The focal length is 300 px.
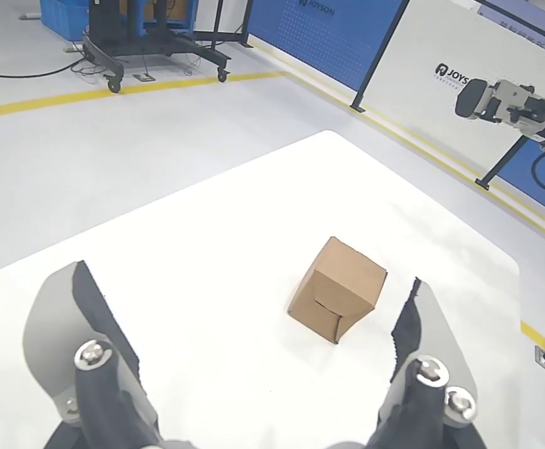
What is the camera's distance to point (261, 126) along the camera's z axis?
7.407 feet

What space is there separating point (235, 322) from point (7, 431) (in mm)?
219

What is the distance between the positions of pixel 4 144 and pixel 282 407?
5.464ft

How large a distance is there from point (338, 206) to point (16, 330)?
52.6 centimetres

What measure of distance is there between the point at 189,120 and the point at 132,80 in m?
0.561

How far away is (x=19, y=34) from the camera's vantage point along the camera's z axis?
2203mm

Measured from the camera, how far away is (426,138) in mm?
3032

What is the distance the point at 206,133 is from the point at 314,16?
2102 millimetres

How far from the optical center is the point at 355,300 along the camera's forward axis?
1.056 ft

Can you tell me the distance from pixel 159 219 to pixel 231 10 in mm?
3714

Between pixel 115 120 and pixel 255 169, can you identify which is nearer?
pixel 255 169

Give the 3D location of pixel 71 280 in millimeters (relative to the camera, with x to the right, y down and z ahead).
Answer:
(-63, 17, 89)

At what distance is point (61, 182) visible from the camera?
124.4 centimetres

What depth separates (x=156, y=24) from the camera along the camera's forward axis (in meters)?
2.379

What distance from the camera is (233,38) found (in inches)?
142.34

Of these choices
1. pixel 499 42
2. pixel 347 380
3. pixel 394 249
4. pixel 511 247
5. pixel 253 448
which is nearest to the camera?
pixel 253 448

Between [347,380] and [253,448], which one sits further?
[347,380]

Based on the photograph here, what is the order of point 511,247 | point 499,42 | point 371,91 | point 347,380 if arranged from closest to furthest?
point 347,380 → point 511,247 → point 499,42 → point 371,91

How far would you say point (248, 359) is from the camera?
0.307 metres

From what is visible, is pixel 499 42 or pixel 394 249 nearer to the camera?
pixel 394 249

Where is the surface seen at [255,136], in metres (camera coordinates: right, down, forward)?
(-0.117, -0.588, 2.126)

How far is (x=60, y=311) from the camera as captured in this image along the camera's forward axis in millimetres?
81

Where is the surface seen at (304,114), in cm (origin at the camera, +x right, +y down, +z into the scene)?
(26.7, -92.6, 270.4)
